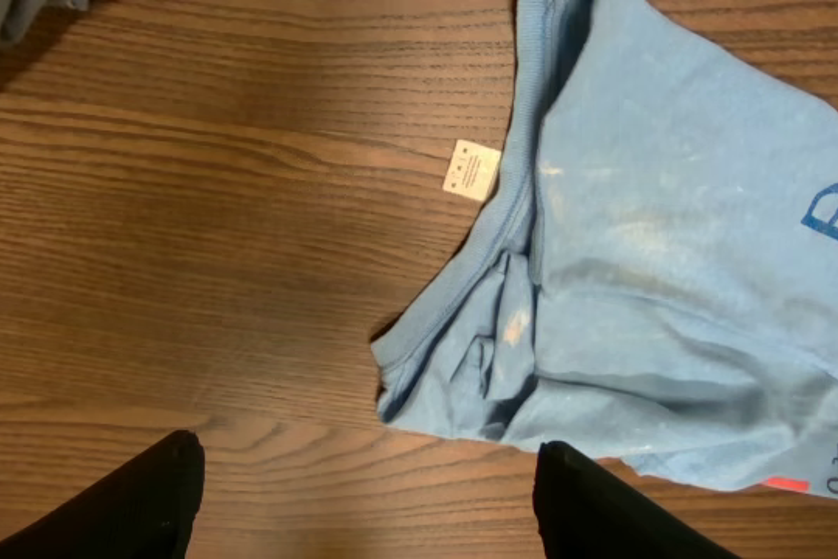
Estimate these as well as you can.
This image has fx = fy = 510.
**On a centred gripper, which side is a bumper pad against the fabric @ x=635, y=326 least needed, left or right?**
left

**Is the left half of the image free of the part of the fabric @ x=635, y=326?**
yes

